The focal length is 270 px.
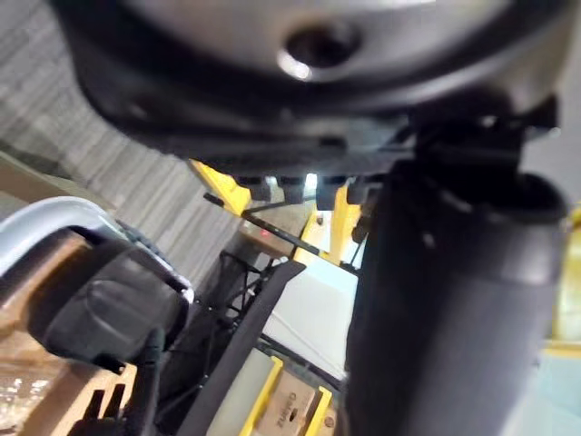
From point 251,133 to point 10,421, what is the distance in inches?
19.80

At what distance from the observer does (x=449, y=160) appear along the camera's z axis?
0.050 m

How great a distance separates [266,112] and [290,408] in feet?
5.521

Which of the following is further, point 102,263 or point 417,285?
point 102,263

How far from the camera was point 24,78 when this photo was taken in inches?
25.01

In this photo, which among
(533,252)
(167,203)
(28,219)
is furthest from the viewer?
(167,203)

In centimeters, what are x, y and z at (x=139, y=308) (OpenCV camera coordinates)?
(-25.3, 11.8, 42.1)

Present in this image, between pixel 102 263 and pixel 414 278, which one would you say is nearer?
pixel 414 278

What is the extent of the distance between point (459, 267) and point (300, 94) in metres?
0.039

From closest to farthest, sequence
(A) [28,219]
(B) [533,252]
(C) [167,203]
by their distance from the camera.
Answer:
(B) [533,252] → (A) [28,219] → (C) [167,203]

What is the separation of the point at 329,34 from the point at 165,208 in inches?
56.93

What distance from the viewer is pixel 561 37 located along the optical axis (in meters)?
0.039

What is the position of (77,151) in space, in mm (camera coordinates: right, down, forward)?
(-691, -248, 832)

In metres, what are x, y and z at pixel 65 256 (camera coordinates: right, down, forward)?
(-0.260, 0.027, 0.297)

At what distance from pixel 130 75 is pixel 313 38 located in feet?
0.100

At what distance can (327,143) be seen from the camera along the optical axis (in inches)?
2.06

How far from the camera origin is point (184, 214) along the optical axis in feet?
4.854

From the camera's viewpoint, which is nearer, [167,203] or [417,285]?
[417,285]

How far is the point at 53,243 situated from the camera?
0.949 feet

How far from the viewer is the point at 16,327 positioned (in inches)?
11.04

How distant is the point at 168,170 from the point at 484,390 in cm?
137.3

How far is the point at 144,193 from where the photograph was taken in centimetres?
115.5

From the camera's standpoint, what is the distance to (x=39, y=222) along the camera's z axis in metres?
0.270
